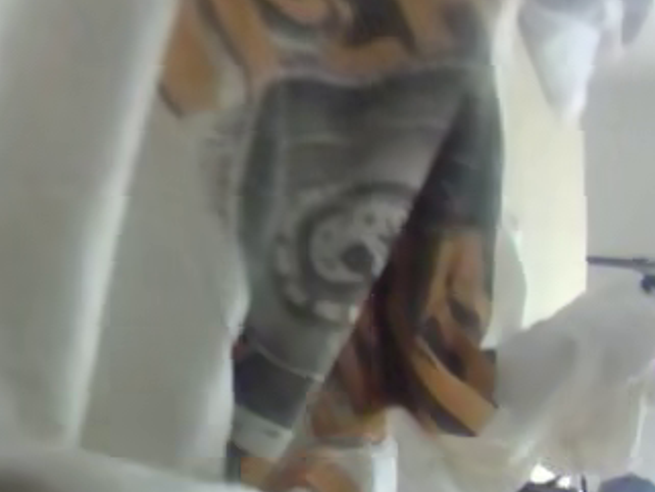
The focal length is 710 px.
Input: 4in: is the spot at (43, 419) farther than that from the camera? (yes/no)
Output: Yes.
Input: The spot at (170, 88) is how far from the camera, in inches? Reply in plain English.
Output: Around 8.1in.
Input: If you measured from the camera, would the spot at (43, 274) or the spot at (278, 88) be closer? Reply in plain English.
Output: It's the spot at (43, 274).
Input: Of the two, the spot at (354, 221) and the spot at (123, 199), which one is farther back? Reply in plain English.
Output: The more distant is the spot at (354, 221).
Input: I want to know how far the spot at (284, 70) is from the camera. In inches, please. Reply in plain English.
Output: 9.7in.
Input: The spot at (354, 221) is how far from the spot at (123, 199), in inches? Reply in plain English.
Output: Around 4.0in, point to point.
